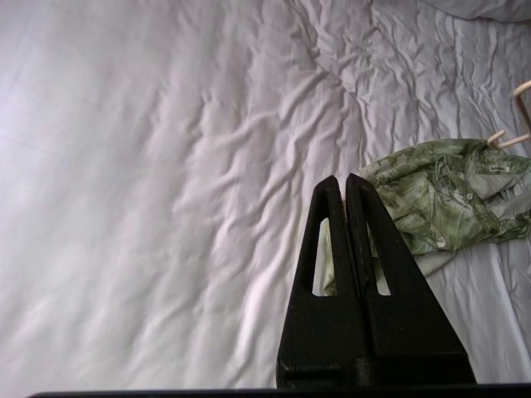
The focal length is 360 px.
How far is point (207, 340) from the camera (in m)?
0.48
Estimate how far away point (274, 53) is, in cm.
66.0
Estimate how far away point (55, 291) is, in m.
0.42
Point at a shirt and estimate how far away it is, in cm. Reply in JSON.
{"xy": [454, 193], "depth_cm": 67.2}
